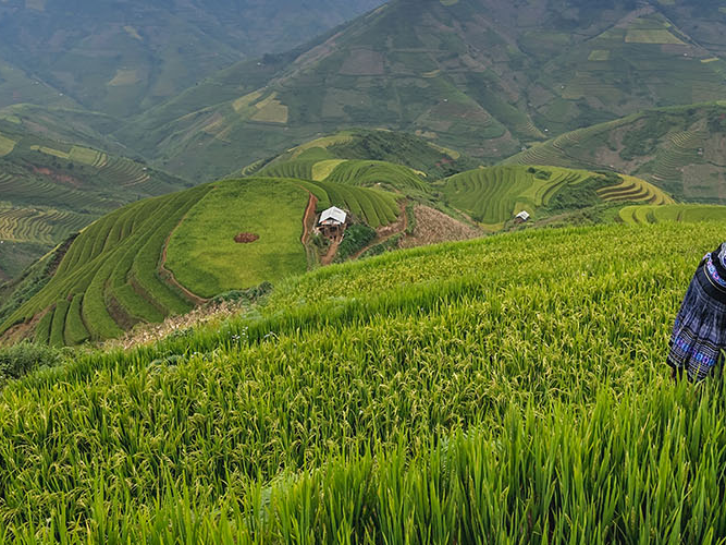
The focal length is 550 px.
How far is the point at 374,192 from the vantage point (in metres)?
74.5

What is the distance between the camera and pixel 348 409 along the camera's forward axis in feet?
16.1

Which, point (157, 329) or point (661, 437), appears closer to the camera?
point (661, 437)

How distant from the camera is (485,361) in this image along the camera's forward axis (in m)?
5.39

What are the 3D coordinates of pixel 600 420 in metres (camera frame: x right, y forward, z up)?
(1.38, 2.98, -0.86)

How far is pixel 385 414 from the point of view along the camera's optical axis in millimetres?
4678

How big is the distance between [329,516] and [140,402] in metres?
3.36

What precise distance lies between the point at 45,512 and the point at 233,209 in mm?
56054

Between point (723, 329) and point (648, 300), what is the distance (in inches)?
134

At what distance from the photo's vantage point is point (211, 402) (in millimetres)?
5257

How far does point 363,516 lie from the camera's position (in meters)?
2.66

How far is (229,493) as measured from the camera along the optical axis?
2.88 meters

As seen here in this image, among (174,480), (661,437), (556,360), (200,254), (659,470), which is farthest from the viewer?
(200,254)

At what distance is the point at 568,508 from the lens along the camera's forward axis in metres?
2.32

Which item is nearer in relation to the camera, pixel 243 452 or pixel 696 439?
pixel 696 439

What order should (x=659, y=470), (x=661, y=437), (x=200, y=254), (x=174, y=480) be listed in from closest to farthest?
(x=659, y=470) < (x=661, y=437) < (x=174, y=480) < (x=200, y=254)

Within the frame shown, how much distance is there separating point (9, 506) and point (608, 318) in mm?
5723

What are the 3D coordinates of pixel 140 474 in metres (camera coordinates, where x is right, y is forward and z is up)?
(-1.57, 4.51, -1.50)

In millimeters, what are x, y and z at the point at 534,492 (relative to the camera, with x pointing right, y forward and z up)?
(816, 2468, -1030)

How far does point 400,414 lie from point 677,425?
2549 mm

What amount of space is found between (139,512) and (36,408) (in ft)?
10.6

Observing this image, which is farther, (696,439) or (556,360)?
(556,360)

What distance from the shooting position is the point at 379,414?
187 inches
